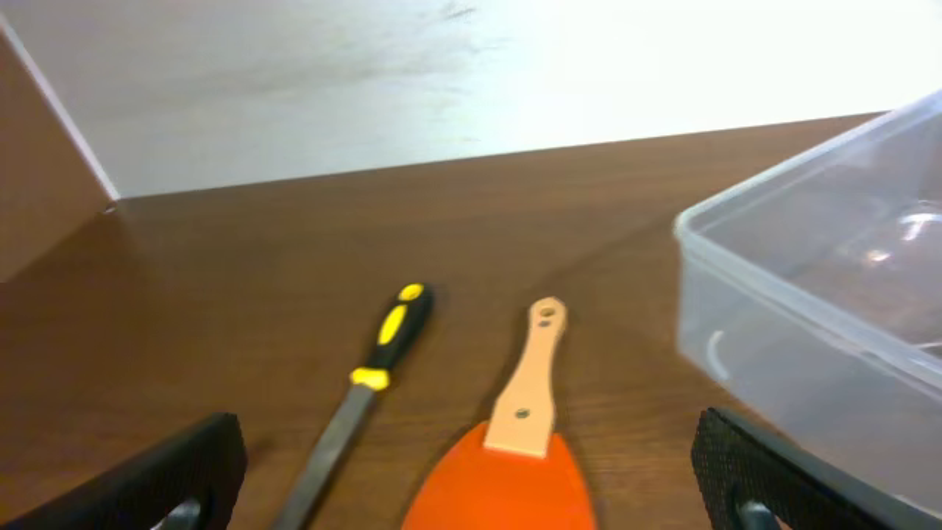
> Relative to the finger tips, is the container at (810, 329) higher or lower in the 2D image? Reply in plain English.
In the 2D image, the container at (810, 329) appears higher than the finger tips.
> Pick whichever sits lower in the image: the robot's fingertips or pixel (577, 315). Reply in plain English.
The robot's fingertips are lower in the image.
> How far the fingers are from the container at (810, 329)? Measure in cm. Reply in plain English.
The straight-line distance between the gripper tips and the container at (810, 329) is 18.7cm.
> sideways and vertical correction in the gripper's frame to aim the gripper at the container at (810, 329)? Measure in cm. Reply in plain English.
To center the container at (810, 329) on the tool axis, the gripper moves 14.9cm to the right and 4.4cm down.
